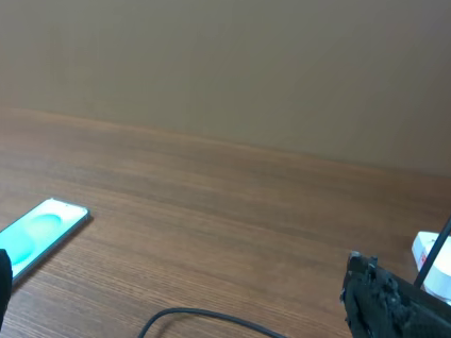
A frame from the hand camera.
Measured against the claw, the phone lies left.
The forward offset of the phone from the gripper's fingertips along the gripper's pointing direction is 22 centimetres.
